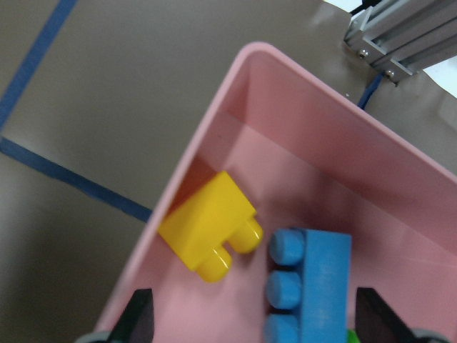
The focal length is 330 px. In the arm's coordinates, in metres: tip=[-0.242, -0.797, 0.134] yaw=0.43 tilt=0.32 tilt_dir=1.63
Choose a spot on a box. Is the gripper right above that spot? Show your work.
Box: at (316, 164)
Going straight down, the gripper lands at: (229, 267)
Error right in the image ≈ 0.079 m
Error up in the image ≈ 0.088 m
Image right, in the arm's axes = (cos(yaw), sin(yaw)) = (cos(0.43), sin(0.43)) = (0.909, 0.417)
Image up, in the arm's axes = (-sin(yaw), cos(yaw)) = (-0.417, 0.909)
Move = error right × image right + error up × image up = 0.079 × (0.909, 0.417) + 0.088 × (-0.417, 0.909) = (0.035, 0.113) m
Goal = tip + move = (-0.242, -0.797) + (0.035, 0.113) = (-0.207, -0.684) m
Length of the move = √(0.035² + 0.113²) = 0.118 m
Lined up (within 0.02 m)? 0.118 ≥ 0.02, so no
